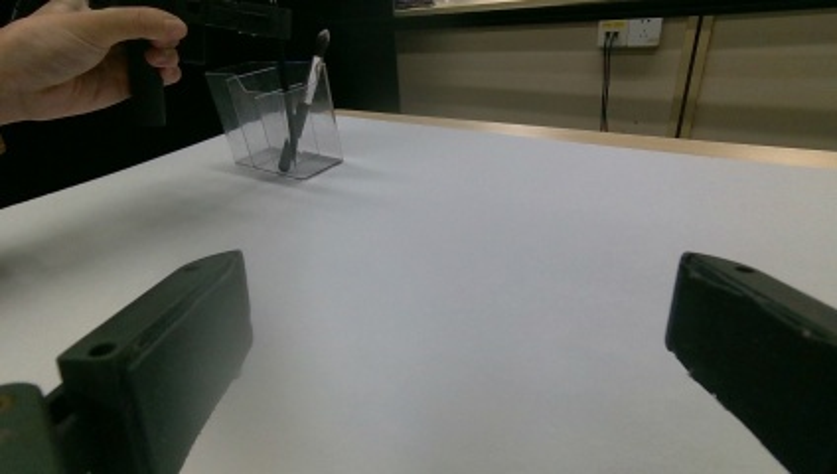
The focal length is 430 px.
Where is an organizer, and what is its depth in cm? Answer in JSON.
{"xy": [269, 115], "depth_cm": 40.6}
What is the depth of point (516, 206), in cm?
33.1
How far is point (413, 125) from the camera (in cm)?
54.1
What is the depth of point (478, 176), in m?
0.387
